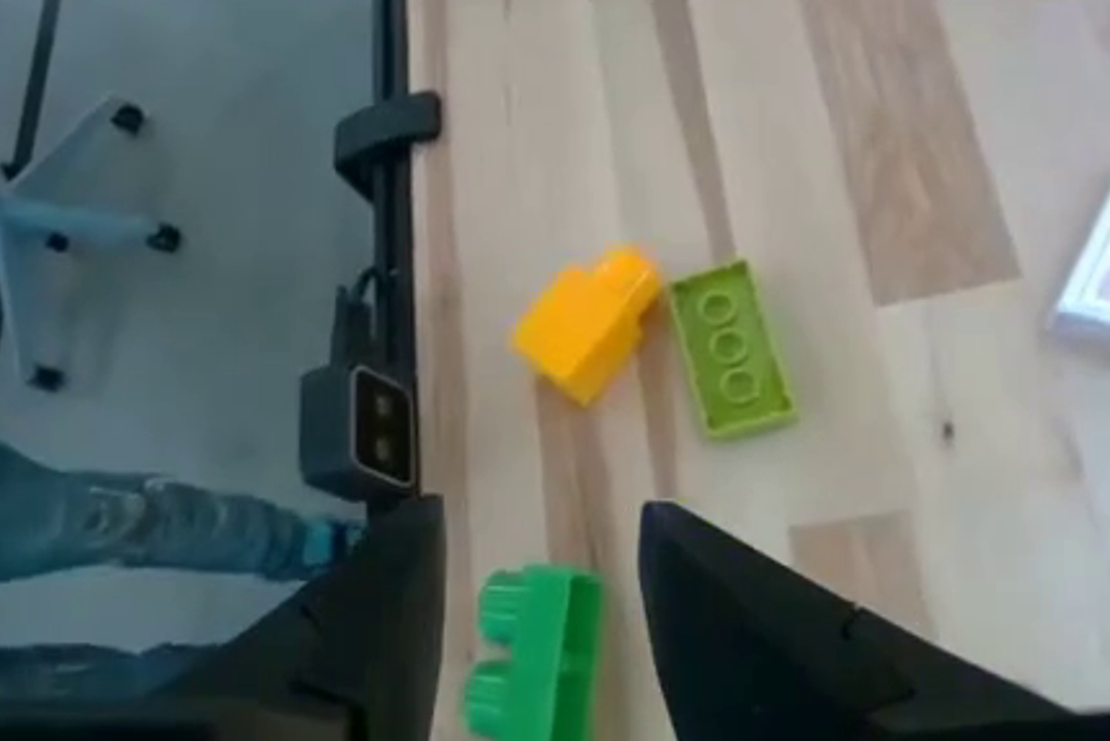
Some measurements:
The bright green brick located at [535, 659] sits 28.1 cm from the camera.
The width across the lime-green brick located at [736, 349] works out to 3.1 cm.
The longest measurement of the yellow brick located at [587, 326] is around 6.2 cm.
To fit around the yellow brick located at [587, 326], the fingers should spread 4.1 cm.
The camera is separated from the lime-green brick located at [736, 349] by 30.8 cm.
